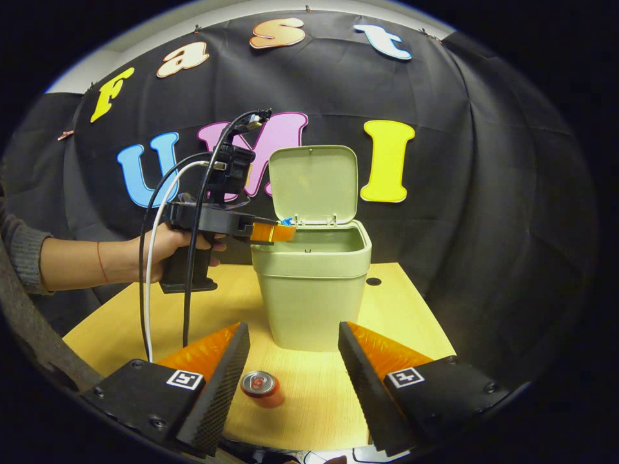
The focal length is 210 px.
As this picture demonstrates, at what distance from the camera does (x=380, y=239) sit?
2.315ft

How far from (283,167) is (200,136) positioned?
1.159 ft

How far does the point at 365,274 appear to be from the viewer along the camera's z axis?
299mm

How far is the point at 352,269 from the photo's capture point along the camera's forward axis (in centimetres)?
28.6

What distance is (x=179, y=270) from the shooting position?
0.21 m

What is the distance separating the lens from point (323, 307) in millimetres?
324

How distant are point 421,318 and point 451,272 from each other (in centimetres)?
33.6

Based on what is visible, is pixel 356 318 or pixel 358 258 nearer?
pixel 358 258

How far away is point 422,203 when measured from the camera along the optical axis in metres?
0.62

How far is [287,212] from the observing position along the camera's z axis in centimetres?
47.7

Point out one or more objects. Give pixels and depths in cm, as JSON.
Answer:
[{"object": "wooden bench", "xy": [324, 386], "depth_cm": 28.1}, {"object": "can", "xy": [260, 385], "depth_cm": 20.4}]

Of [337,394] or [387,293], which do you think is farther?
[387,293]

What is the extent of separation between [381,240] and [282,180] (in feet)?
1.45

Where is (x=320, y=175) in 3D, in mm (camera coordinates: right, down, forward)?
(26, -137, 431)

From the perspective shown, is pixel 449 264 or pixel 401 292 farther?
pixel 449 264

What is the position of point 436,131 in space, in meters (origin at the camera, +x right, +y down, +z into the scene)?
(0.419, -0.370, 0.502)

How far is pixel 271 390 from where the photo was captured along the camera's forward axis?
19.8cm

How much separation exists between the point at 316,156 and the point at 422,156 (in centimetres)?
38.0
